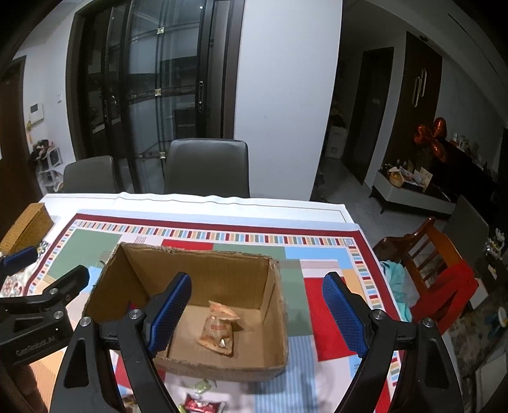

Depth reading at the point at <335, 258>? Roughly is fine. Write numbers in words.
forty-five centimetres
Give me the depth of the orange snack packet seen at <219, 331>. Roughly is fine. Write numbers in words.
twenty-six centimetres
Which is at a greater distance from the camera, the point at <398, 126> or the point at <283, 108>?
the point at <398, 126>
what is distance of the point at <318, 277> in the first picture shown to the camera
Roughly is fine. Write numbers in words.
forty-one centimetres
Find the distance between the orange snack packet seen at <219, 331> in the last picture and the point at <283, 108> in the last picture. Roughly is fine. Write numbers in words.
one hundred eighteen centimetres
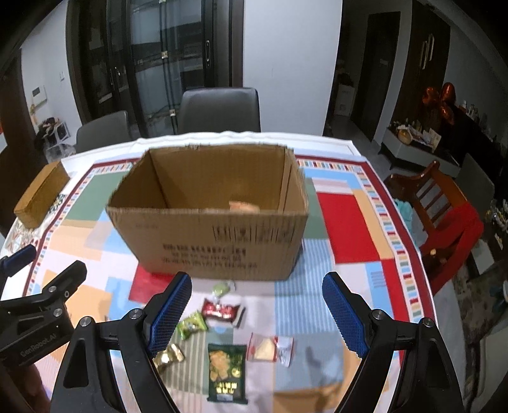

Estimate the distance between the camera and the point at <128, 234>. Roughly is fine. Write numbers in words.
twenty-one centimetres
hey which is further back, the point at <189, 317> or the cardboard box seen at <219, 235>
the point at <189, 317>
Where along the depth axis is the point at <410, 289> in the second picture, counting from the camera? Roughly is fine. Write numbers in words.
twenty-seven centimetres
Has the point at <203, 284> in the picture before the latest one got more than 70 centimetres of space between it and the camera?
no
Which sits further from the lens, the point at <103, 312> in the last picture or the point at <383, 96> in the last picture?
the point at <383, 96> in the last picture
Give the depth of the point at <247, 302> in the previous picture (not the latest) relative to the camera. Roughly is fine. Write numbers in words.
thirty-two centimetres
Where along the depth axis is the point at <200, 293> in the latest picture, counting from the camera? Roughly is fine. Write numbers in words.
twenty-eight centimetres
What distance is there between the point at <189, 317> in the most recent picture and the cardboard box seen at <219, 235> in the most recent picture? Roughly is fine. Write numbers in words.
fourteen centimetres
